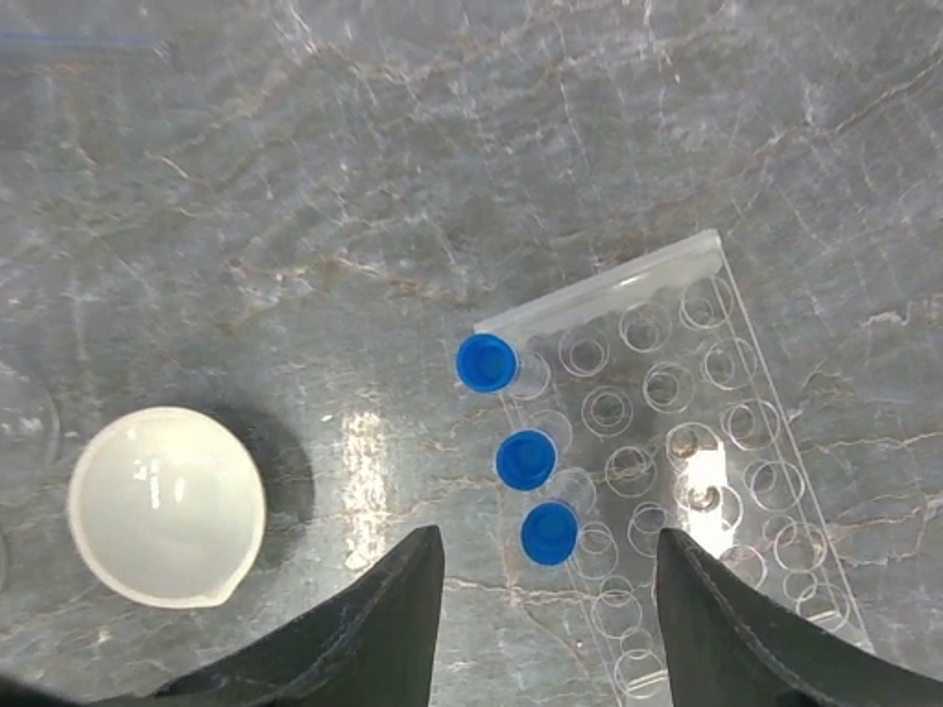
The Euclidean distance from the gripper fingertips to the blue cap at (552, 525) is 12mm.
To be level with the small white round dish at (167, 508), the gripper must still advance 59mm.
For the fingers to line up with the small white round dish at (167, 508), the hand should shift 128mm to the left.
